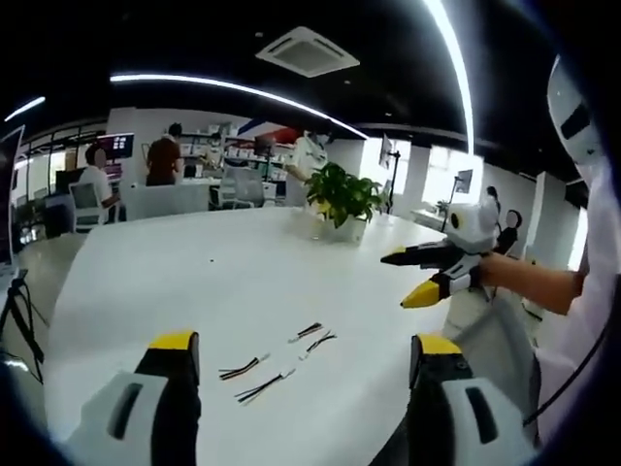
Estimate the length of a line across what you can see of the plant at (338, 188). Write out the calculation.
Physical span ≈ 31.6 cm
Opposite edges: (318, 170), (371, 218)
Span in the image = √((371 - 318)² + (218 - 170)²) = 72 px
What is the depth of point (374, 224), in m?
1.384
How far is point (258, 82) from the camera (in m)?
3.100
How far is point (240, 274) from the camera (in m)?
0.518
